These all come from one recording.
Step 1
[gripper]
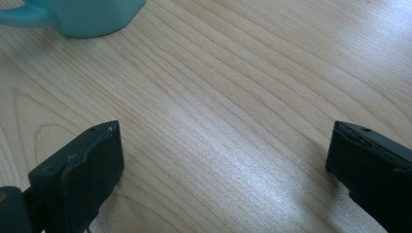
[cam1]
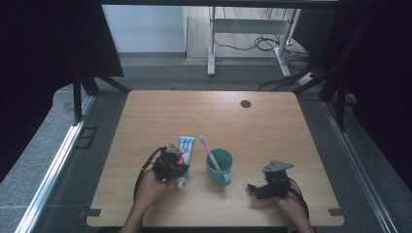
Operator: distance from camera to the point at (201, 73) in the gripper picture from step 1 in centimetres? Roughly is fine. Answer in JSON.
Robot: {"result_cm": 12}
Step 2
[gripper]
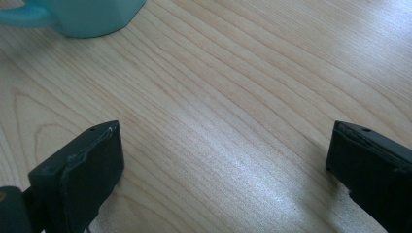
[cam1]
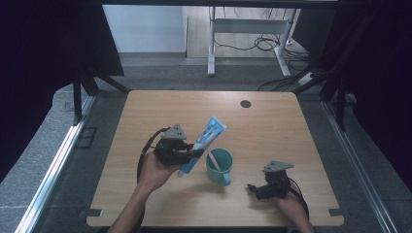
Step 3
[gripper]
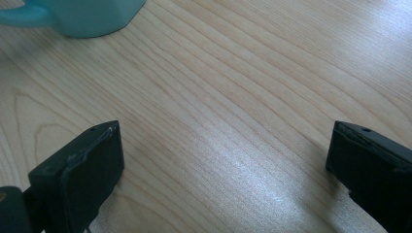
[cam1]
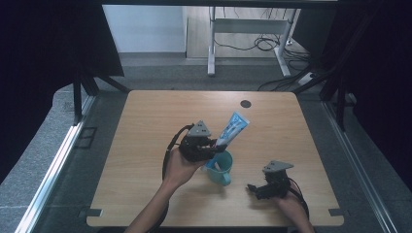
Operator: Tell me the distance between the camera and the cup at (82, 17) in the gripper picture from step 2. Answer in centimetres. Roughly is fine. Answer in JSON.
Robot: {"result_cm": 12}
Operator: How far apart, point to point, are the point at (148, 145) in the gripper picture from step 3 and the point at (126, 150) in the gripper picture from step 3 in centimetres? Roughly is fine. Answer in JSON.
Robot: {"result_cm": 1}
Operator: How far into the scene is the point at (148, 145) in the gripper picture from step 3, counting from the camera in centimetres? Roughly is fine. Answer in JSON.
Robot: {"result_cm": 10}
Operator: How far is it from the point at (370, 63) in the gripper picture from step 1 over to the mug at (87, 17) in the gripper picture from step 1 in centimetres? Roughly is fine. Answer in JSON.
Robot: {"result_cm": 17}
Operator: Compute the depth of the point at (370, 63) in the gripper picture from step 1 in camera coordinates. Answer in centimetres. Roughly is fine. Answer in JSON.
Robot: {"result_cm": 12}
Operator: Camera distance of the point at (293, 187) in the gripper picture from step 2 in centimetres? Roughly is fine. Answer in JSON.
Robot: {"result_cm": 9}
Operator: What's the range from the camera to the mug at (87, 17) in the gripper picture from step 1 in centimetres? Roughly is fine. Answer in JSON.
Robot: {"result_cm": 12}
